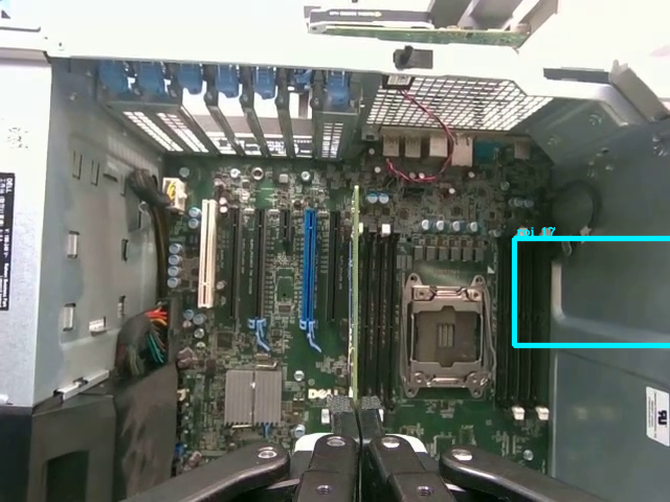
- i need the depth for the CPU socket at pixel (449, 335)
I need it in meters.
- 0.343 meters
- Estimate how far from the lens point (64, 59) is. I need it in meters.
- 0.203 meters
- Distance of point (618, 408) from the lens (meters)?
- 0.271 meters
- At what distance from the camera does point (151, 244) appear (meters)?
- 0.321 meters
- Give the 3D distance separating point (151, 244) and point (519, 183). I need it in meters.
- 0.309 meters
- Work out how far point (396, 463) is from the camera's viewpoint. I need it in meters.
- 0.100 meters
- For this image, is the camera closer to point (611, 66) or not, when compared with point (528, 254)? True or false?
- true
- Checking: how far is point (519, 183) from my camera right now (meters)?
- 0.353 meters
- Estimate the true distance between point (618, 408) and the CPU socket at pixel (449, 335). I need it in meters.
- 0.122 meters
